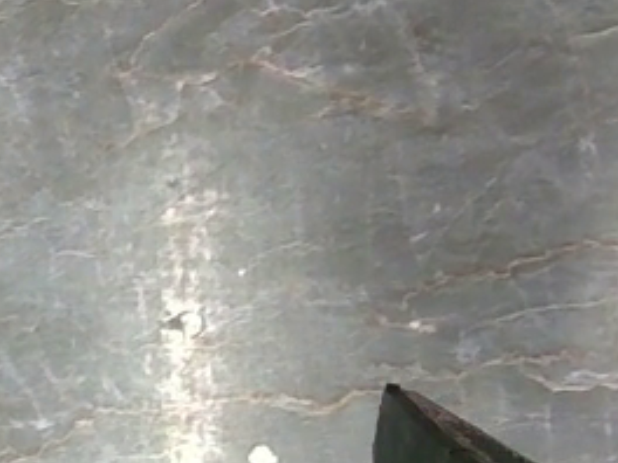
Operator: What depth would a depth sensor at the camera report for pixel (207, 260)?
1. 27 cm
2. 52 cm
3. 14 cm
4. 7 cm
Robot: 1
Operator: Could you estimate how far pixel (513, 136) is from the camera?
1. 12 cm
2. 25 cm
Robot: 2
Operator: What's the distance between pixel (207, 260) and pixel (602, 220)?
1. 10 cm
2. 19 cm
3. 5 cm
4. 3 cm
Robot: 1
